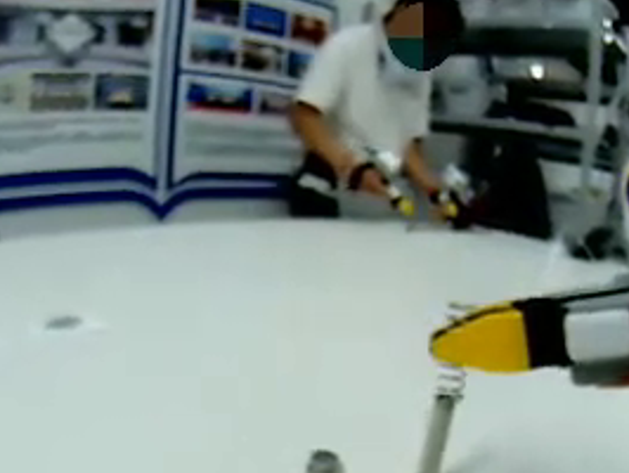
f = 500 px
Input: Does the camera see pixel (509,282) from a shorter distance than pixel (348,124)? (yes/no)
Output: yes
Input: From the camera, how far is pixel (126,121)? [m]
Output: 2.15 m
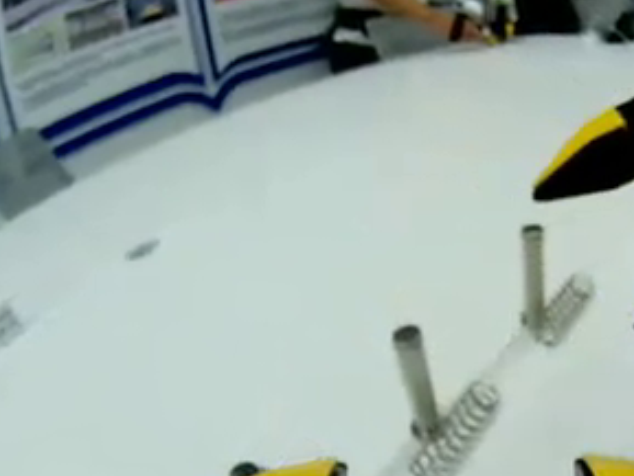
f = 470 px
Input: Does the camera see pixel (161,244) from a shorter distance than pixel (299,442)? (yes/no)
Output: no
Input: From the camera, how far is pixel (343,141)? [m]
Output: 0.63 m
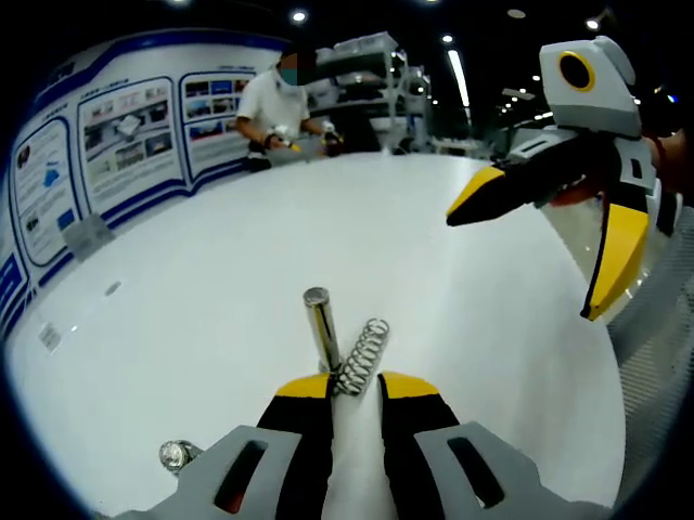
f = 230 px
Input: Does the camera see pixel (386,139) from a shorter distance than pixel (310,217)? (yes/no)
Output: no
Input: From the camera, how far is pixel (470,222)? [m]
Output: 0.12 m
